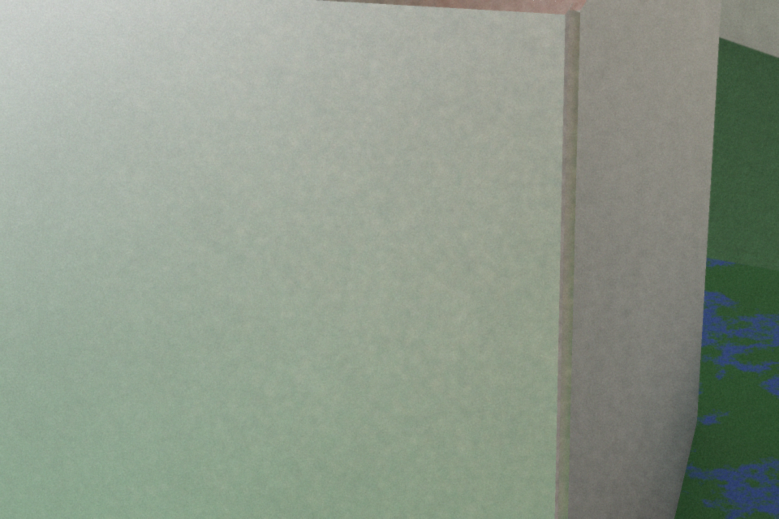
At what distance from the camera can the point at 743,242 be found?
3.27 metres

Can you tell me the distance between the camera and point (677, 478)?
107.0 cm

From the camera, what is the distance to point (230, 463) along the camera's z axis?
649mm

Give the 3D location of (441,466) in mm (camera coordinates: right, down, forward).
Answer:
(18, 72, 626)

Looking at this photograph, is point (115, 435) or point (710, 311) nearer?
point (115, 435)

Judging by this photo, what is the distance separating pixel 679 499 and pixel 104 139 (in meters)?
0.58

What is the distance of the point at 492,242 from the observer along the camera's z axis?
1.923ft

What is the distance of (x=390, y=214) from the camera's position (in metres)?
0.59

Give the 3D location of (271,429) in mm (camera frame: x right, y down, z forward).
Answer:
(-42, 60, 639)

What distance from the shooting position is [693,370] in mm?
1108

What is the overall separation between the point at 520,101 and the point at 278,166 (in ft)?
0.28

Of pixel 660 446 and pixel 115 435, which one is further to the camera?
pixel 660 446

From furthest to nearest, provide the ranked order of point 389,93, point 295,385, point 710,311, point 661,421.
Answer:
point 710,311
point 661,421
point 295,385
point 389,93

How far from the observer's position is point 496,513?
628 mm

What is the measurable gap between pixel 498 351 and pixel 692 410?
555 millimetres

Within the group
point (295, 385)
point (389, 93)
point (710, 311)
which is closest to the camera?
point (389, 93)

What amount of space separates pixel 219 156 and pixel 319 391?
3.55 inches

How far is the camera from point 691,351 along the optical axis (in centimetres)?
108.3

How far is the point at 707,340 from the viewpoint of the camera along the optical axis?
1280 mm

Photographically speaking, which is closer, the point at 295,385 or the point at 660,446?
the point at 295,385

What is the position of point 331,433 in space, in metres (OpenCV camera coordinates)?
(-0.020, 0.061, 0.633)

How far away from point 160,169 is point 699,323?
581 mm

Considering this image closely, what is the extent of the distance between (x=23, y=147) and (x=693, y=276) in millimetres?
525
